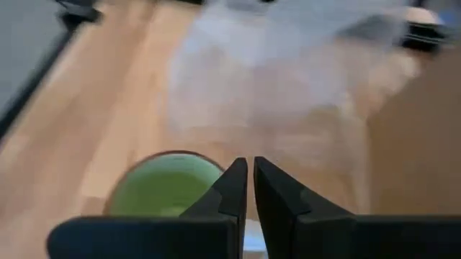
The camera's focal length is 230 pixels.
Question: The distance from the gripper fingertips to the green mug at (162, 188) is what?
Answer: 8.9 centimeters

